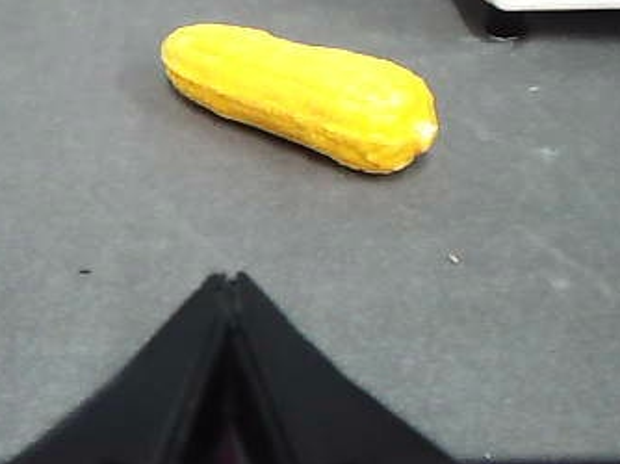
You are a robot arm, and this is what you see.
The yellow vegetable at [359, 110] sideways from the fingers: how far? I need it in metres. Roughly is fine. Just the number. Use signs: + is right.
0.05
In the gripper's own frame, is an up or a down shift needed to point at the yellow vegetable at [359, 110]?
down
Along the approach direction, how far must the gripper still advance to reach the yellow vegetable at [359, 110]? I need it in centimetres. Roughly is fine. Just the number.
20
